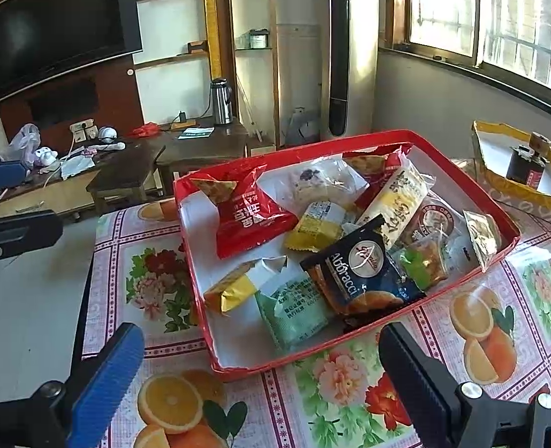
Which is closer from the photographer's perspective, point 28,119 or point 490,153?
point 490,153

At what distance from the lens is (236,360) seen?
0.607 ft

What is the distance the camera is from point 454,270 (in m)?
0.21

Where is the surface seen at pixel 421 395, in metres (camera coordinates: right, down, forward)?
(0.043, 0.049, 0.071)

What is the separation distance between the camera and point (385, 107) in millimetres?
1926

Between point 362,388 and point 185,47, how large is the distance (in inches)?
81.21

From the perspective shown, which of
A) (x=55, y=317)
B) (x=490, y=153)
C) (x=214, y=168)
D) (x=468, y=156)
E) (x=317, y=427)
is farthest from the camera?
(x=468, y=156)

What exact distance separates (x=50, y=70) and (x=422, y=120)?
2.35m

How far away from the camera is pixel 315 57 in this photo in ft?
6.47

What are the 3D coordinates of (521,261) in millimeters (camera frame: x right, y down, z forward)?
(261, 33, 243)

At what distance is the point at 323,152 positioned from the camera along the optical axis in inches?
13.38

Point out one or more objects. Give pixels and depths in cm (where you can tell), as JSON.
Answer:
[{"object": "green packet", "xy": [293, 313], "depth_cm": 19.2}, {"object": "yellow tray", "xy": [529, 193]}, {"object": "red bag", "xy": [248, 218], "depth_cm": 24.7}, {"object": "dark blue packet", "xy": [363, 275], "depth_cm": 19.2}, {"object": "red tray", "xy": [303, 346]}]

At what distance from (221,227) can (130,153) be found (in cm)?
124.9

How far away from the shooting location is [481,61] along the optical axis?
1.20 metres

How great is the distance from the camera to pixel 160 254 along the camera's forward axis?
0.878ft

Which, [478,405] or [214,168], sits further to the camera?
[214,168]

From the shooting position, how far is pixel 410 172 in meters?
0.24

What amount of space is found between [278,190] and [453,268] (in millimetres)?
180
